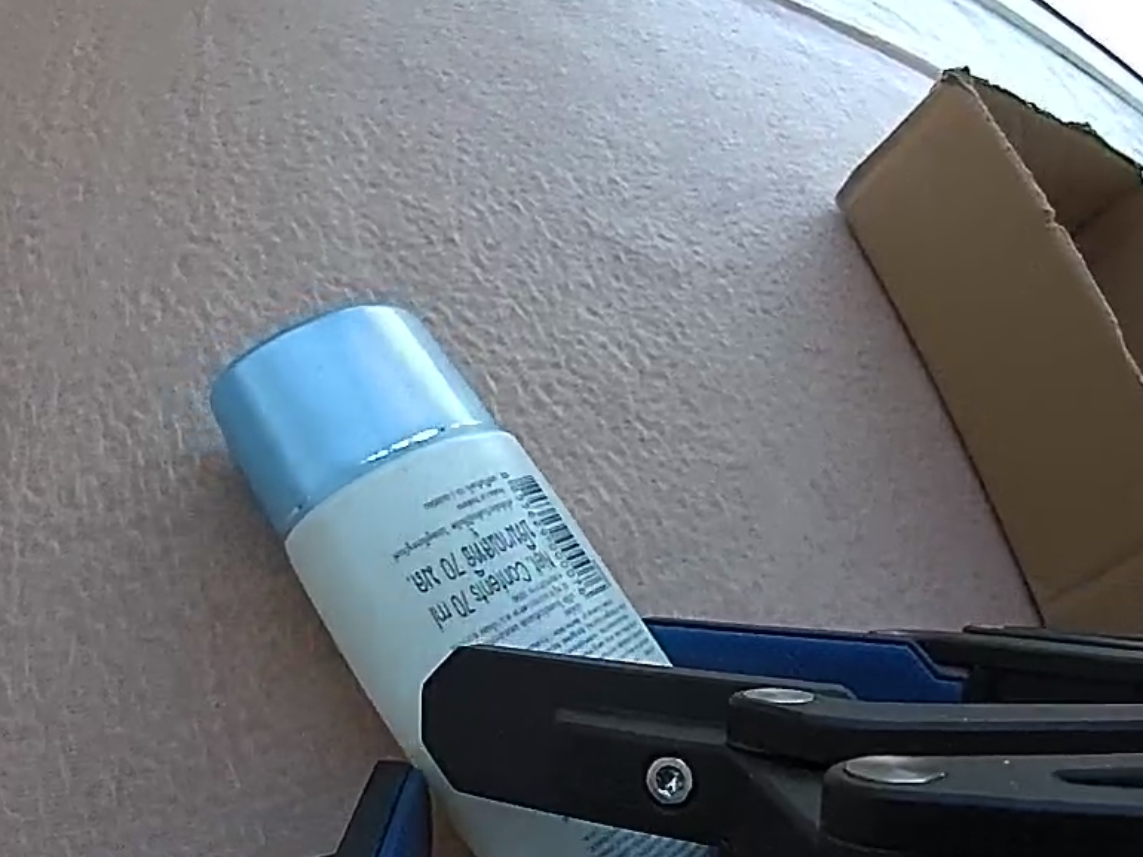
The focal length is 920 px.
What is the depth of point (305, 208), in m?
0.18
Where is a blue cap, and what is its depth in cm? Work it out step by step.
Position in the image: (330, 395)
Endpoints: (234, 457), (442, 352)
Size in the image = sqrt((442 - 234)**2 + (457 - 352)**2) = 233 px
True size ~ 3.6 cm
Distance from the camera = focal length * true size / size in the image = 920 * 3.6 / 233 = 14.2 cm
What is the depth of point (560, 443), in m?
0.18
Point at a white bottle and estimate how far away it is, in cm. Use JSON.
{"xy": [420, 529], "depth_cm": 12.5}
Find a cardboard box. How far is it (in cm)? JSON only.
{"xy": [1065, 314], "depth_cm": 21.5}
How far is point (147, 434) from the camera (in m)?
0.14
